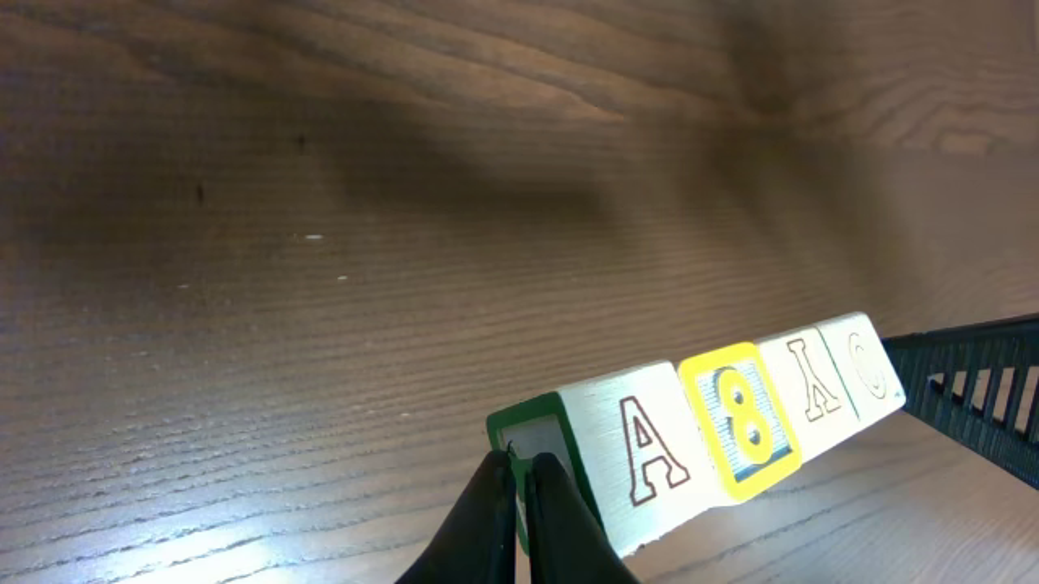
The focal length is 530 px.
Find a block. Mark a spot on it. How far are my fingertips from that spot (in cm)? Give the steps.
Where the fingertips would meet: at (517, 479), depth ≈ 9.5 cm
Block: at (856, 351), depth ≈ 14.3 cm
Forward = object depth − fingertip depth = 14.3 − 9.5 = 4.8 cm
Right of the fingertips ≈ 9.2 cm
Down from the fingertips ≈ -1.8 cm
Distance = √(forward² + right² + down²) = √(4.8² + 9.2² + (-1.8)²) = 10.5 cm
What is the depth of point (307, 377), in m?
0.190
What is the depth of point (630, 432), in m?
0.093
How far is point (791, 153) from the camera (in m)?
0.348
